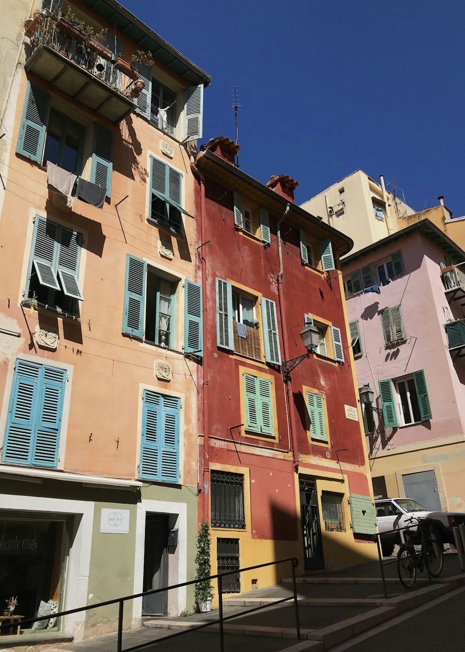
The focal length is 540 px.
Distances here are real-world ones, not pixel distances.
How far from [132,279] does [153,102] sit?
6501 mm

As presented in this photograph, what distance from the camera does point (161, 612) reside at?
11.2m

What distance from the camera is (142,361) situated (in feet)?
40.7

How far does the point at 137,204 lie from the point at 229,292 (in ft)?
11.5

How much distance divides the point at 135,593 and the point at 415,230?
2028 centimetres

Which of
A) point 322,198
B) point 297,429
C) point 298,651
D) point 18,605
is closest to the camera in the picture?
point 298,651

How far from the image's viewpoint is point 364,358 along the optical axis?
1013 inches

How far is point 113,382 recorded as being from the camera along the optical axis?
1160 centimetres

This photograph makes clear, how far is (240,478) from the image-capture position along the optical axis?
530 inches

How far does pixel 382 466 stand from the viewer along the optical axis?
23172 mm

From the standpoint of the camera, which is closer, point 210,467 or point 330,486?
point 210,467

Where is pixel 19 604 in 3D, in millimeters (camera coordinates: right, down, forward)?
(-3634, 4739, 9250)

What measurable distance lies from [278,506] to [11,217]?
9395 millimetres

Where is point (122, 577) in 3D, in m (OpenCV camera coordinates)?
(-2.09, 4.78, 10.32)

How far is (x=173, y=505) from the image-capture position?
11.8 meters

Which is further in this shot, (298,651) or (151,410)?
(151,410)

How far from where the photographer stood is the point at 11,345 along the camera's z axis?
10.2 meters

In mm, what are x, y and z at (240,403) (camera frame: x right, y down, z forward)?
(203, 2042, 14359)

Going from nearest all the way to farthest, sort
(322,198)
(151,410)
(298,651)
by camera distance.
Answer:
(298,651) → (151,410) → (322,198)

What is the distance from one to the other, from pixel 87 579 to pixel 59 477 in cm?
190

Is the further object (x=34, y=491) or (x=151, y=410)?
(x=151, y=410)

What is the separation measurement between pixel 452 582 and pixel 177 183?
11.7 metres

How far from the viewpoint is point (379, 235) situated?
3186 centimetres
